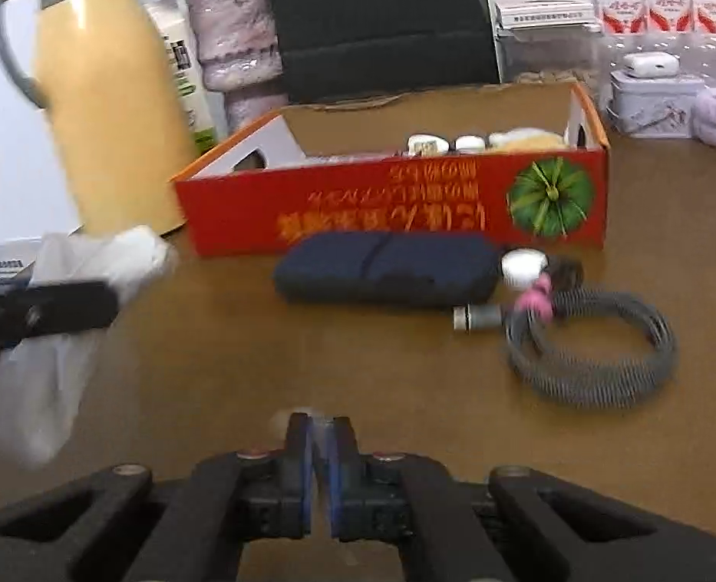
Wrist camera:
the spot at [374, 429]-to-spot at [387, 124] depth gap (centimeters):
32.6
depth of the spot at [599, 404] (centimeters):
23.7
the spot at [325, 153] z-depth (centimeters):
62.3
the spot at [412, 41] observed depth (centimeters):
60.2
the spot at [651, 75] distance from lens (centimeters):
52.8
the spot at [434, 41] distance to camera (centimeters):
59.4
